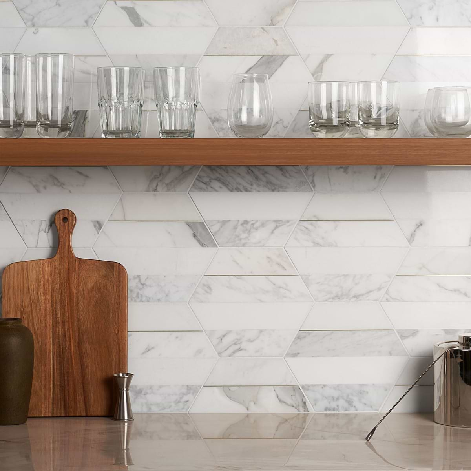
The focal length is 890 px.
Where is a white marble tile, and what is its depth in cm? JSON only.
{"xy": [347, 234], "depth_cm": 162.0}
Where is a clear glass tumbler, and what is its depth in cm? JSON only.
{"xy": [53, 94], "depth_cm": 150.1}
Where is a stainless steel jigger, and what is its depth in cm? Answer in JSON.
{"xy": [123, 397], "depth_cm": 155.7}
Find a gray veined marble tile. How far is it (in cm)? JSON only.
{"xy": [344, 339], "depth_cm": 161.8}
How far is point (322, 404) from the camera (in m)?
1.616
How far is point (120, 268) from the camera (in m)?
1.595
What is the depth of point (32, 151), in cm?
145.3
